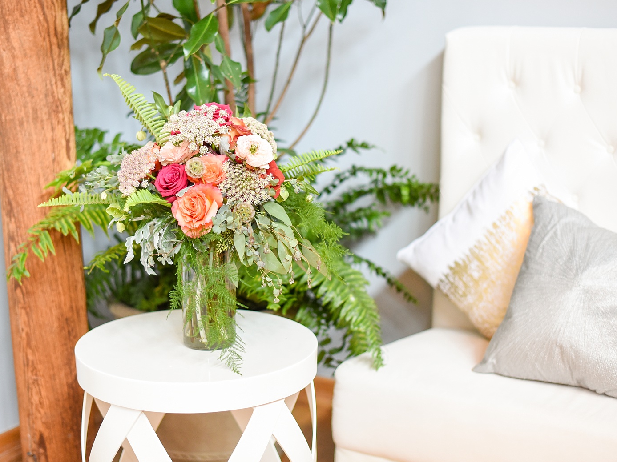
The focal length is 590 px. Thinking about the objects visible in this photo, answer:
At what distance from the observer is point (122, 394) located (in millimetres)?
1051

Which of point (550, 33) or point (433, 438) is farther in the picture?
point (550, 33)

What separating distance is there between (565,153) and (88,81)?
1544 millimetres

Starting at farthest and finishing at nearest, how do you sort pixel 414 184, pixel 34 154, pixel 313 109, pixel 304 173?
pixel 313 109 → pixel 414 184 → pixel 34 154 → pixel 304 173

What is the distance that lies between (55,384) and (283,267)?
80cm

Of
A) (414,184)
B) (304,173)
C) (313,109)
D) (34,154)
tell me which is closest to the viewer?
(304,173)

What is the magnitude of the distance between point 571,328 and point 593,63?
73 cm

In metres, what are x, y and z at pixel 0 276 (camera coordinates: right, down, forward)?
(-0.88, 0.13, 1.67)

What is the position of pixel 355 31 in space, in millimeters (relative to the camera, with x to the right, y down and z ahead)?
(158, -677, 2002)

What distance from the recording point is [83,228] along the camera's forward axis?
1963 mm

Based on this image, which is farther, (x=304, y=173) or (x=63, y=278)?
(x=63, y=278)

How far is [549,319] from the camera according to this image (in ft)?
4.17

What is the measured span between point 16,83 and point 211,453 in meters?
1.10

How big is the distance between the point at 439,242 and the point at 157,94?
32.8 inches

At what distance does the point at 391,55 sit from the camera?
196cm

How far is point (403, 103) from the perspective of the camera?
196 cm

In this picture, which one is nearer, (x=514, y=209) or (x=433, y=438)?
(x=433, y=438)

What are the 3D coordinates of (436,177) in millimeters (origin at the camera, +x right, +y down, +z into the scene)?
(420, -176, 1937)

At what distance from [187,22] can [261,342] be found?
38.1 inches

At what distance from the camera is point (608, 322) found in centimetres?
122

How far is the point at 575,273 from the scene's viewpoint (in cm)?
129

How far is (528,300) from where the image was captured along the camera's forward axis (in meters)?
1.32

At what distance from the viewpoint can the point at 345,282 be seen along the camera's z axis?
141 centimetres
